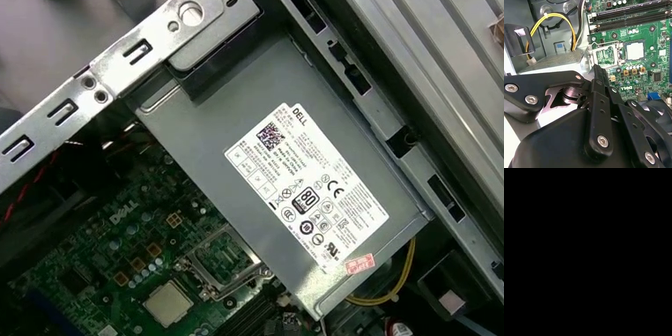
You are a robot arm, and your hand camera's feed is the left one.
Which one's further back, the power supply located at (286, 183) or the cpu located at (169, 304)? cpu
What's the real length of the power supply located at (286, 183), longest dimension? In millimeters, please. A rough figure will do. 117
Tell me the width of the cpu located at (169, 304) in the real world. In millimeters, please. A rough figure will do. 33
teleop here, will the power supply located at (286, 183) fit between the pads at 200 mm open? Reply YES or NO. YES
